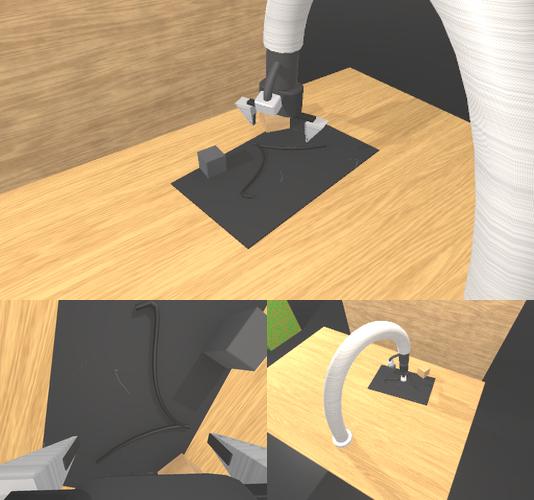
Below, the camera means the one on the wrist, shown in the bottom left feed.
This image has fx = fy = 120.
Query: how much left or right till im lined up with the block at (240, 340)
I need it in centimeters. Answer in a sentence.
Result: The left-right offset of the block at (240, 340) with respect to the end effector is 8.8cm right.
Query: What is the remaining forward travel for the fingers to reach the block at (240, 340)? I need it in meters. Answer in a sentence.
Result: Along the gripper's pointing direction, the block at (240, 340) lies ahead of the fingertips by 0.035m.
